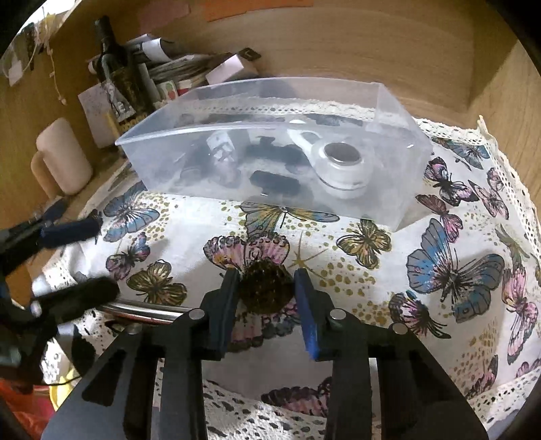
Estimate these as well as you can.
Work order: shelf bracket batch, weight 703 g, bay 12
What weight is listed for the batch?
The listed weight is 703 g.
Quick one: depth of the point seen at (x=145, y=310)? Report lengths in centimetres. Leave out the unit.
11.1
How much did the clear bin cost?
I can't tell its price from a photo.
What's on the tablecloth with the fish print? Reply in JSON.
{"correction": "the tablecloth has a butterfly print, not fish", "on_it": ["clear plastic bin", "dark faceted object"]}
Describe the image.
A black gripper reaches towards a dark, faceted object on a butterfly-patterned cloth, with a clear plastic bin holding a white item behind it.
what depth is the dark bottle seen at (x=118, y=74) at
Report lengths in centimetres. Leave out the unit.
20.2
